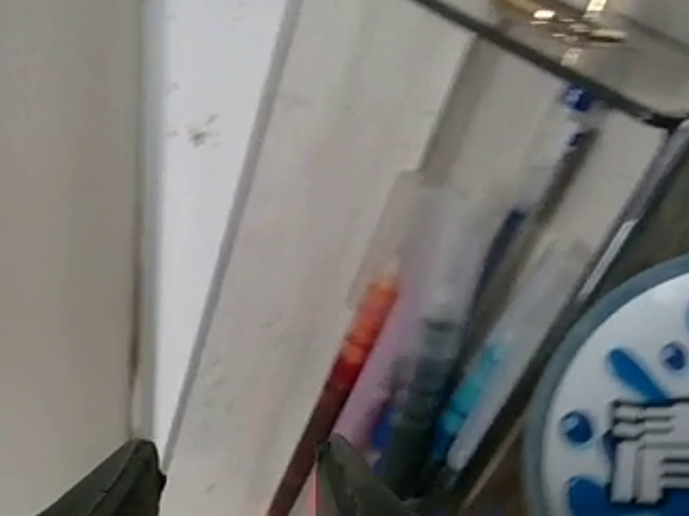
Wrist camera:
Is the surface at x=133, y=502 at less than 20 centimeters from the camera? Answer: yep
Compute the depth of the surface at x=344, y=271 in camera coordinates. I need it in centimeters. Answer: 23.9 centimeters
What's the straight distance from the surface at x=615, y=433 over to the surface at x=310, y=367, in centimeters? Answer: 14.6 centimeters
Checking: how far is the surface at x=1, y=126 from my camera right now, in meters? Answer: 0.294 meters
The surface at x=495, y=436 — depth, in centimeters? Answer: 13.5 centimeters
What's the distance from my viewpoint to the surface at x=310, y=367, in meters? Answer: 0.252 meters
